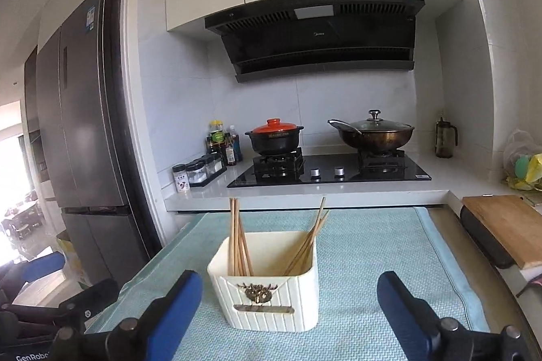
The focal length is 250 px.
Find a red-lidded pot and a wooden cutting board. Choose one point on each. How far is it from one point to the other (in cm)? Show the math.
Red-lidded pot: at (277, 137), depth ≈ 96.4 cm
Wooden cutting board: at (493, 212), depth ≈ 46.0 cm
Offset across the image ≈ 61.8 cm
Depth offset = 96.4 - 46.0 = 50.4 cm
Total distance = √(offset across the image² + depth offset²) = √(61.8² + 50.4²) = 79.7 cm
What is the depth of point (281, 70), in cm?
107.9
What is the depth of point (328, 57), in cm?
100.5
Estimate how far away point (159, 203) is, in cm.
87.2
